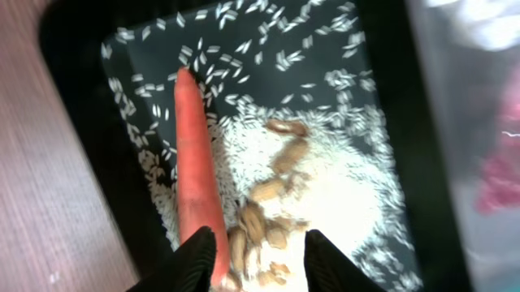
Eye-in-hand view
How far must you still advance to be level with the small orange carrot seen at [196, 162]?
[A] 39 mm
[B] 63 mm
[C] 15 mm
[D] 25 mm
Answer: B
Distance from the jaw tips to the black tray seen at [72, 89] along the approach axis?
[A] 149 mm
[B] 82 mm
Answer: B
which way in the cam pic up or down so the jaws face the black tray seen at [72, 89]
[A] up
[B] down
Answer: A
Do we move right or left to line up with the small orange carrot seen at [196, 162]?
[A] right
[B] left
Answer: B
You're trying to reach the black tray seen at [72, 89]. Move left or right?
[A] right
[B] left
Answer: B
